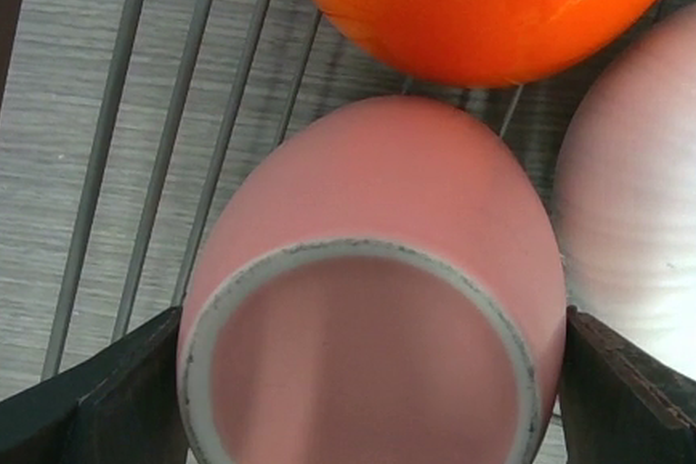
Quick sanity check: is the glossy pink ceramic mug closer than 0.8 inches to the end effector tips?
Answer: No.
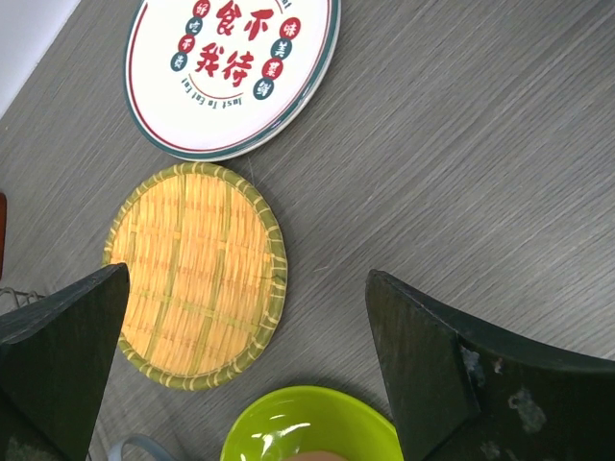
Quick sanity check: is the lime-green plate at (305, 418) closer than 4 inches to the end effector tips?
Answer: No.
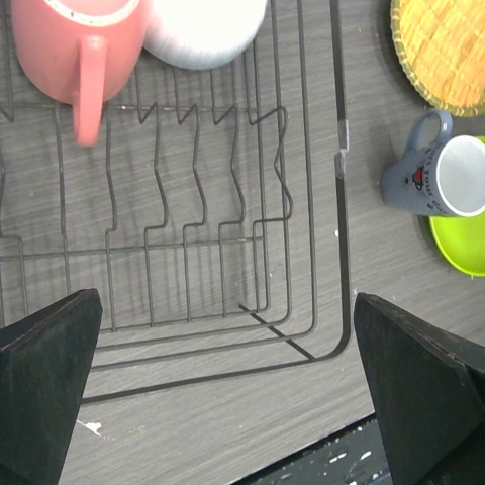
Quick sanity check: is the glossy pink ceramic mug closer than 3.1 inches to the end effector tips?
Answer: No.
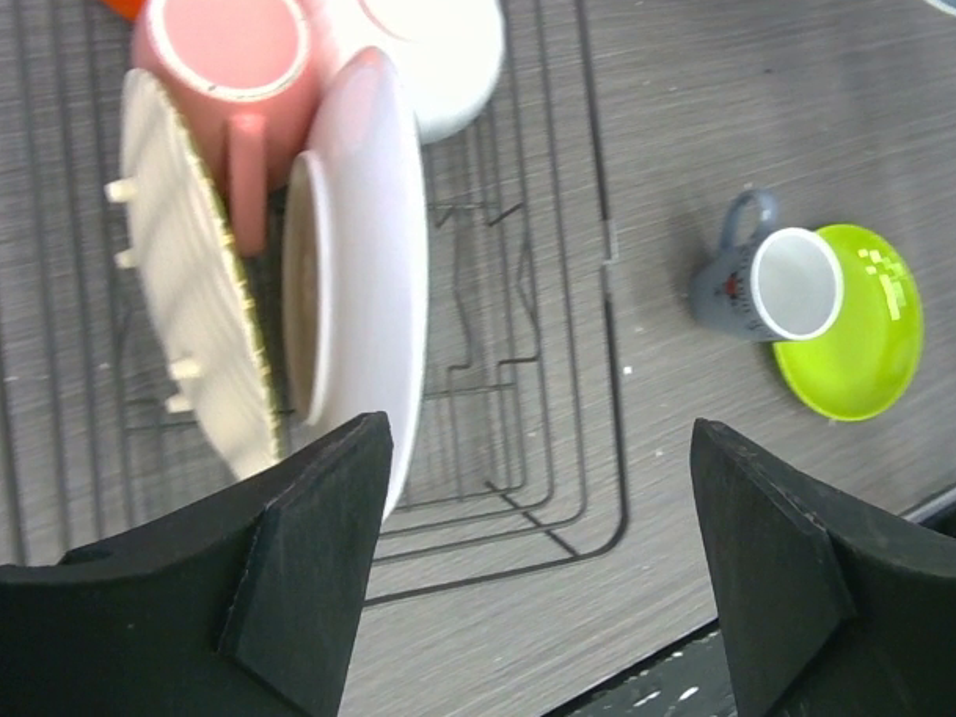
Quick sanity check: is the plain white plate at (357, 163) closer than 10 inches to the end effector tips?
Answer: Yes.
